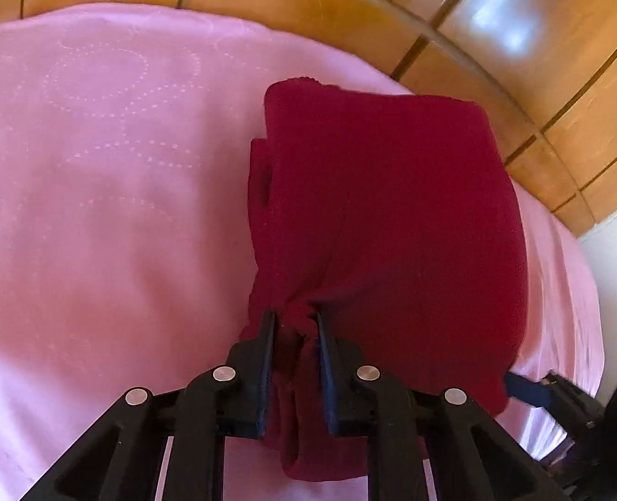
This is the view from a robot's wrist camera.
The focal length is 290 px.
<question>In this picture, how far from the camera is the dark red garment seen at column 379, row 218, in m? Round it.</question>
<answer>Maybe 0.14m.</answer>
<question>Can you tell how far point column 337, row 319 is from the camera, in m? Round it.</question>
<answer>0.12m.</answer>
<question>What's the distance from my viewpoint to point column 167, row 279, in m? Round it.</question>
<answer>Around 0.14m.</answer>
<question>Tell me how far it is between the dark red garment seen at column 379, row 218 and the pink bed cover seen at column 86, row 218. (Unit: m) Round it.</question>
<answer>Around 0.17m.</answer>
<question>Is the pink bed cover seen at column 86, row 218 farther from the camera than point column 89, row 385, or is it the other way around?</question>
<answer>The more distant is the pink bed cover seen at column 86, row 218.</answer>
